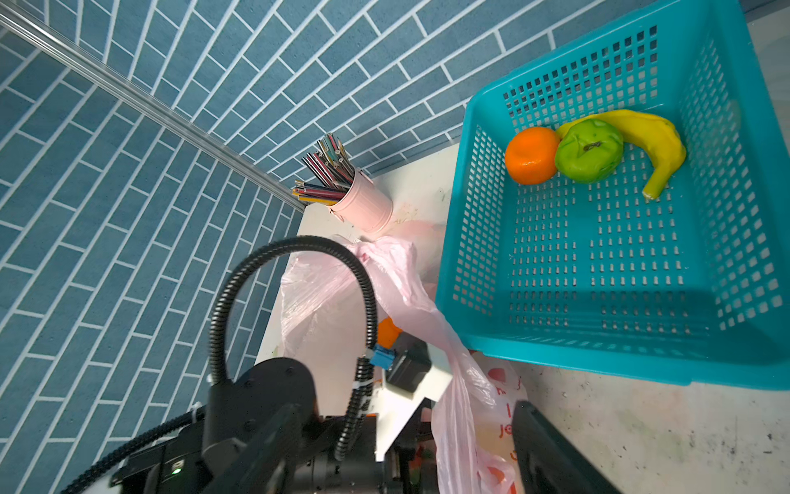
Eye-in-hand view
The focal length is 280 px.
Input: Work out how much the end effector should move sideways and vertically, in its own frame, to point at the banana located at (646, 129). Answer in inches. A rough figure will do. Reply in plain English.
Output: The in-plane displacement from the gripper axis to the banana located at (646, 129) amounts to 11 inches right and 3 inches up.
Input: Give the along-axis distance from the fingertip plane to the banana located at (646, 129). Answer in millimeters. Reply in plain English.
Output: The forward offset of the banana located at (646, 129) from the gripper's fingertips along the approach axis is 285 millimeters.
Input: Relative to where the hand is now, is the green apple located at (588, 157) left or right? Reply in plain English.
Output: To reach the green apple located at (588, 157), the hand has to go right.
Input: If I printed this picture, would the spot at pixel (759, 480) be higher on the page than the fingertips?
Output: Nope.
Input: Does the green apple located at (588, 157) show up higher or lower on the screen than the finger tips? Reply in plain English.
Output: The green apple located at (588, 157) is higher in the shot.
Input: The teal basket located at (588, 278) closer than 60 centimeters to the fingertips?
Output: Yep.
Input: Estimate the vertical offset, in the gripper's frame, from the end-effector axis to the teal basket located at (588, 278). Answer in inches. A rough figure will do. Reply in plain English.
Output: The TCP, moving up or down in the gripper frame to center on the teal basket located at (588, 278), needs to go 3 inches down.
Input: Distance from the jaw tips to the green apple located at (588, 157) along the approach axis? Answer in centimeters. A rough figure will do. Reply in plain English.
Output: The green apple located at (588, 157) lies ahead of the gripper tips, along the gripper axis, by 28 centimeters.
